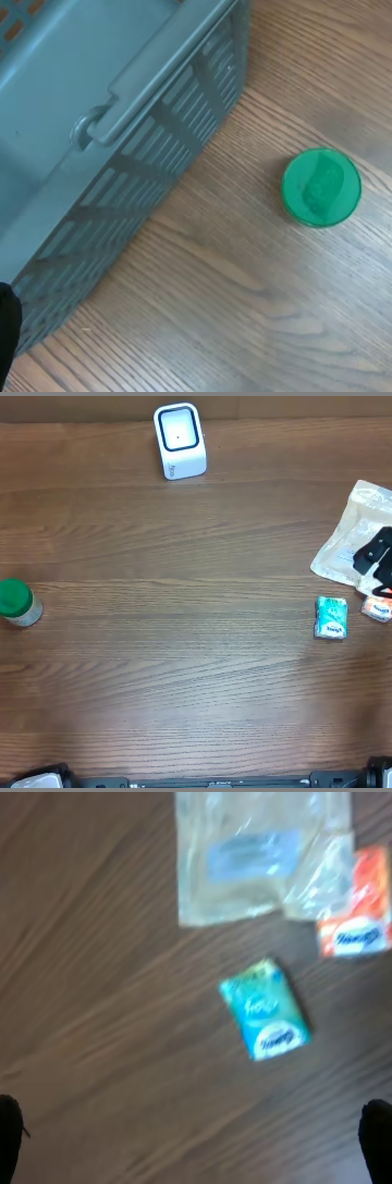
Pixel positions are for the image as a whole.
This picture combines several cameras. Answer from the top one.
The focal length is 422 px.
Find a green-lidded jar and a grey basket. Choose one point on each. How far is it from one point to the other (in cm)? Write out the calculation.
Green-lidded jar: pixel (321, 189), depth ~ 34.8 cm
Grey basket: pixel (25, 120), depth ~ 43.3 cm
Difference in the image plane ~ 29.8 cm
Depth difference = 43.3 - 34.8 = 8.5 cm
Total distance = sqrt(difference in the image plane**2 + depth difference**2) = sqrt(29.8**2 + 8.5**2) = 31.0 cm
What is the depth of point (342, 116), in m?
0.439
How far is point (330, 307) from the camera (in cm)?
40.9
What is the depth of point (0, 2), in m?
0.397
